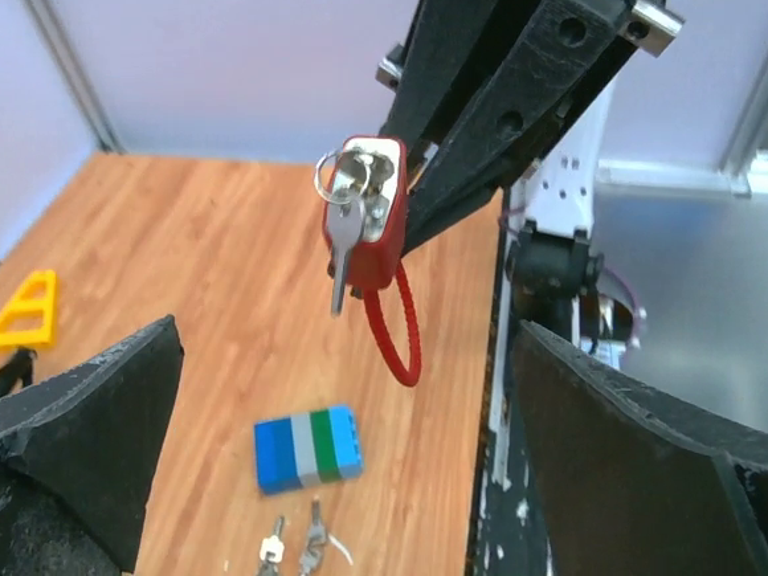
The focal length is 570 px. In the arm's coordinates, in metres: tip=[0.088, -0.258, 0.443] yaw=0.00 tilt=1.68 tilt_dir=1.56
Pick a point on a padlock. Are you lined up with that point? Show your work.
Padlock: pixel (371, 212)
Spot straight below the gripper: below the image
Gap right in the image ≈ 0.009 m
Gap up in the image ≈ 0.017 m
Image right, in the arm's axes = (cos(yaw), sin(yaw)) = (cos(0.00), sin(0.00)) = (1.000, 0.000)
Image up, in the arm's axes = (-sin(yaw), cos(yaw)) = (0.000, 1.000)
Move = gap right × image right + gap up × image up = 0.009 × (1.000, 0.000) + 0.017 × (0.000, 1.000) = (0.009, 0.017) m
Goal = tip + move = (0.088, -0.258) + (0.009, 0.017) = (0.097, -0.241) m
Length of the move = √(0.009² + 0.017²) = 0.019 m
Lined up (within 0.02 m)? 0.019 < 0.02, so yes
